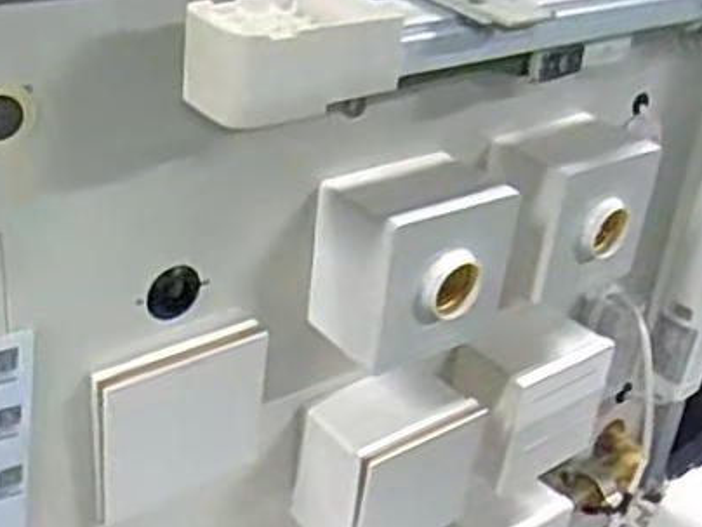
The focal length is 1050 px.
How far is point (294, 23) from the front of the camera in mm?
397

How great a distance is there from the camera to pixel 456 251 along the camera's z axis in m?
0.510

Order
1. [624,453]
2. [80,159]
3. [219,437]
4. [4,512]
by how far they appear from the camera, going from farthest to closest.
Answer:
[624,453], [219,437], [4,512], [80,159]

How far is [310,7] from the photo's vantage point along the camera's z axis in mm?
413

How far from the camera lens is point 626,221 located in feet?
1.950

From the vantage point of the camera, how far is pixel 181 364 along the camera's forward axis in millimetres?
492

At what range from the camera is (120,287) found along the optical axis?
46.7cm

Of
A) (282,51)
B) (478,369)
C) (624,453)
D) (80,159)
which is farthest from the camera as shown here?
(624,453)

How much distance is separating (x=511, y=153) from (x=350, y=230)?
0.400ft

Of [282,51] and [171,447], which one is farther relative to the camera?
[171,447]

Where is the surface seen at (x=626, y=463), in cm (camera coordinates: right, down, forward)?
(21.9, 15.9, 82.3)

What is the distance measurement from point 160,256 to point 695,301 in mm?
431

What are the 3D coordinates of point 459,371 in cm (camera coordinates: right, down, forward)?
(6.7, 6.7, 64.5)

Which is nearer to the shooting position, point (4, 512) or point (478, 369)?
point (4, 512)

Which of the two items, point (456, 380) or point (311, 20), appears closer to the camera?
point (311, 20)

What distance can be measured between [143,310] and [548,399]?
279 millimetres

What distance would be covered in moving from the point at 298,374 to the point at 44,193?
0.179 meters

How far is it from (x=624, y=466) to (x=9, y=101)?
1.950ft

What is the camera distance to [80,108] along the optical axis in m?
0.410

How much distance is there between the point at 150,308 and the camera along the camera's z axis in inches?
18.92

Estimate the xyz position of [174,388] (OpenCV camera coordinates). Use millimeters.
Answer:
(-82, 58, 495)

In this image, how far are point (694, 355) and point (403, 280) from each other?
1.154 ft

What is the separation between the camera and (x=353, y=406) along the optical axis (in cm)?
57.9
